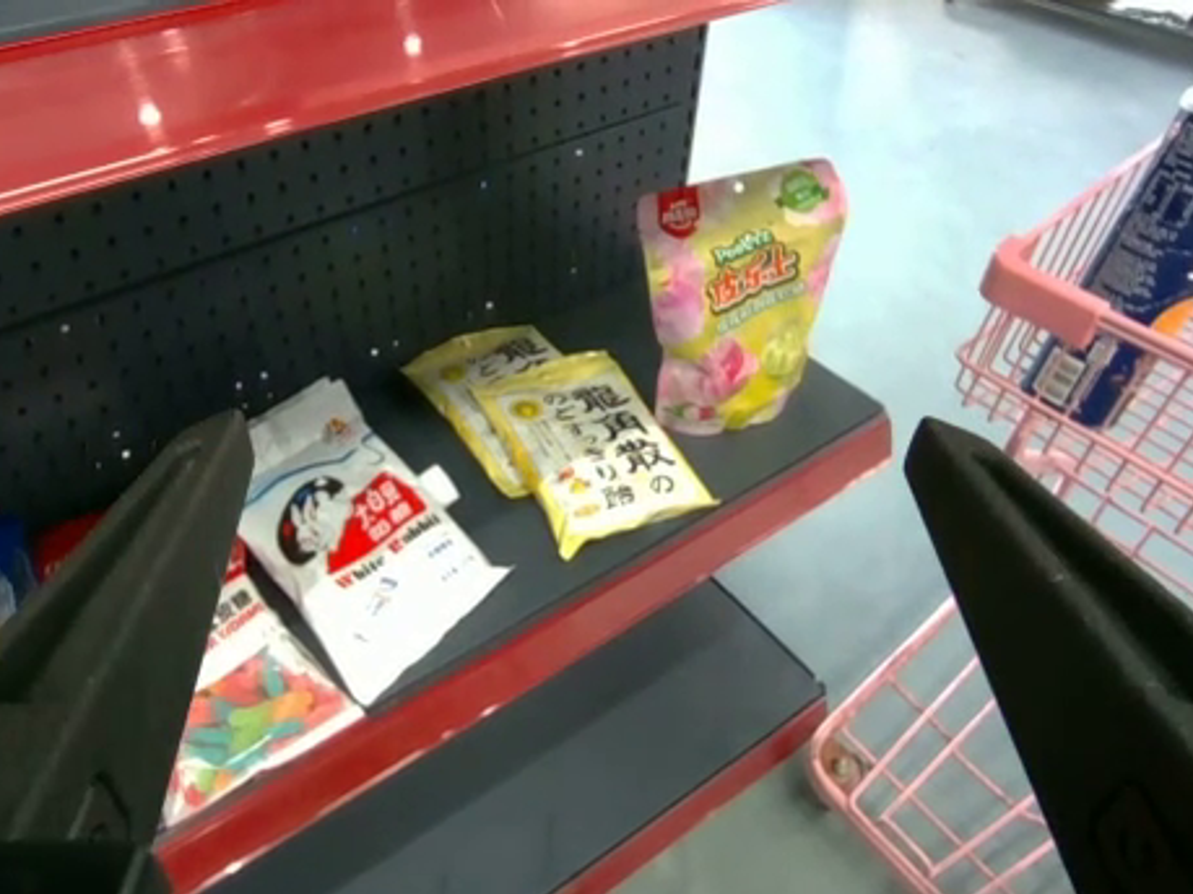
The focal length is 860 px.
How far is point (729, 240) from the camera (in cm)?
63.7
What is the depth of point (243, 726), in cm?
52.4
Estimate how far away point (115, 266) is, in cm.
59.0
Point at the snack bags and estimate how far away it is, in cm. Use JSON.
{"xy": [744, 261], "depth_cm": 64.4}
